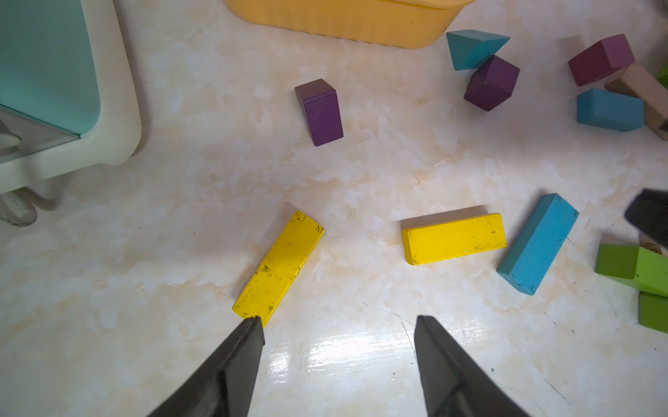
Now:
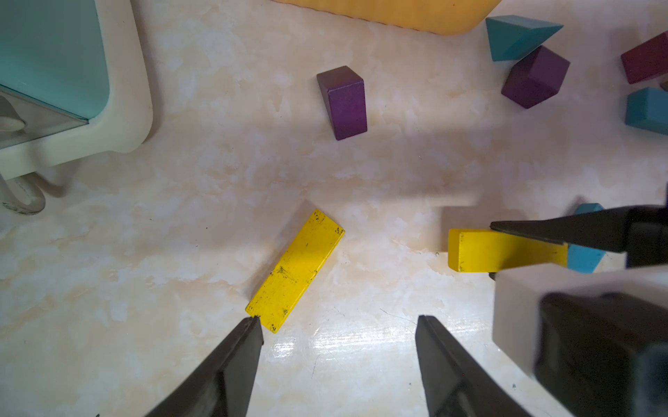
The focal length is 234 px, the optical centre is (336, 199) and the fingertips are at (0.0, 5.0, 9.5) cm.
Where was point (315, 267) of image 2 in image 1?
[298, 264]
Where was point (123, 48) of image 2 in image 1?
[113, 69]
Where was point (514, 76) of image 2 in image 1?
[473, 83]
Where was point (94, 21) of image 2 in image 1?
[86, 46]
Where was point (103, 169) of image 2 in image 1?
[93, 181]
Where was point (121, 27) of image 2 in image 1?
[110, 50]
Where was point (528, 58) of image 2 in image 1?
[484, 67]
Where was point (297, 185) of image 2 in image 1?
[279, 189]
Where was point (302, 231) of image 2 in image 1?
[284, 231]
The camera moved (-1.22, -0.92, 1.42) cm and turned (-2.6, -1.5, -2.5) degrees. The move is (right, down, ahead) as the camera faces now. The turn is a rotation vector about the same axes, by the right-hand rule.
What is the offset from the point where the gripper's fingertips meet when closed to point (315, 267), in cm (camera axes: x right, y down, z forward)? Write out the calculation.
In image 1: (298, 264)
Lens distortion: small
Corrected for the turn = (298, 264) rotated by (2.6, 1.5, 2.5) degrees = (302, 251)
Disparity in y = 251 − 267 = -16 px
Pixels from centre = 251 − 199 = 52 px
Depth = (focal length × move down − pixels from centre × move ahead) ÷ disparity = (234 × (-0.92) − 52 × 1.42) ÷ (-16) = (-215.28 − 73.84) ÷ (-16) = -289.12 ÷ (-16) = 18.1 cm
Right of the camera ≈ -1.6 cm
Down from the camera ≈ 4.9 cm
From the fingertips = (right, down, depth) − fingertips = (-1.6, 4.9, 18.1) − (0.0, 5.0, 9.5) = (-1.6, -0.1, 8.6) cm
If I closed now, would that point be between the fingertips? no
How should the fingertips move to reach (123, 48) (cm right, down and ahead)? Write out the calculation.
In image 1: (113, 69)
Lens distortion: small
Corrected for the turn = (113, 69) rotated by (2.6, 1.5, 2.5) degrees = (125, 48)
Disparity in x = 125 − 123 = 2 px, too small to triangulate
Depth by eye ≈ 16.3 cm
Right of the camera ≈ -15.0 cm
Down from the camera ≈ -9.9 cm
From the fingertips = (right, down, depth) − fingertips = (-15.0, -9.9, 16.3) − (0.0, 5.0, 9.5) = (-15.0, -14.9, 6.8) cm
If I closed now, would that point be between the fingertips? no
